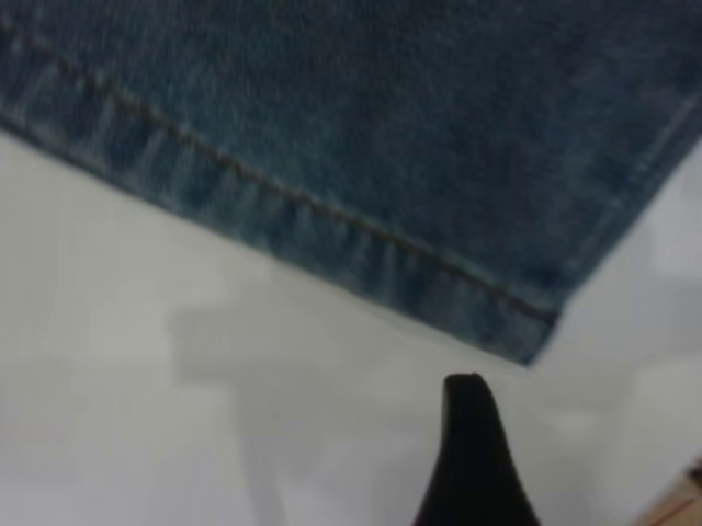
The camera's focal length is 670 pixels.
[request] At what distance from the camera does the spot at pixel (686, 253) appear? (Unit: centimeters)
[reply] Maybe 16.7 centimeters.
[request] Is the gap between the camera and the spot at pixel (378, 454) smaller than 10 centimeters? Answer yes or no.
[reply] no
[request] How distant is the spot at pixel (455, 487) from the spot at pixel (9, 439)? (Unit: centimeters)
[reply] Estimated: 13.1 centimeters.
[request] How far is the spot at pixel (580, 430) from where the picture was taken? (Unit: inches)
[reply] The spot at pixel (580, 430) sits about 7.1 inches away.
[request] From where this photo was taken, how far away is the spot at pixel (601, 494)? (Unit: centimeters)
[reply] That's 18.6 centimeters.
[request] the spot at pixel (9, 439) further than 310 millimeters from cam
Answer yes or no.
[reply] no
